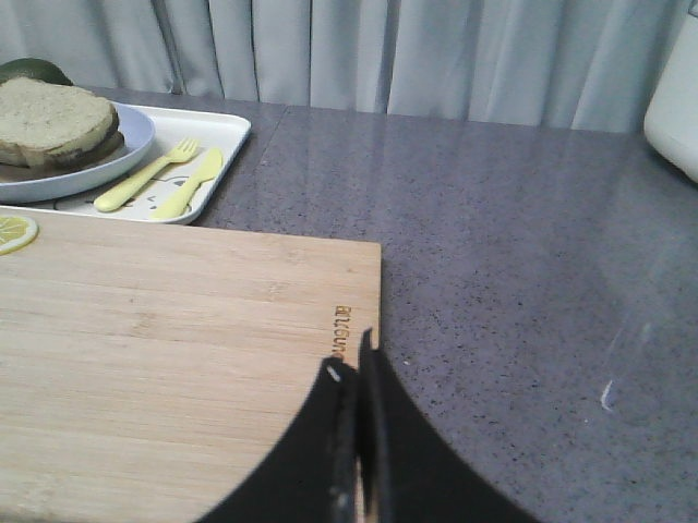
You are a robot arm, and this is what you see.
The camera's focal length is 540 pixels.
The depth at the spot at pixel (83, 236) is 0.401 m.
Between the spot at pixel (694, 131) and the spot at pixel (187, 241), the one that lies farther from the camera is the spot at pixel (694, 131).
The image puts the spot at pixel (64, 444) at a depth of 0.253 m.
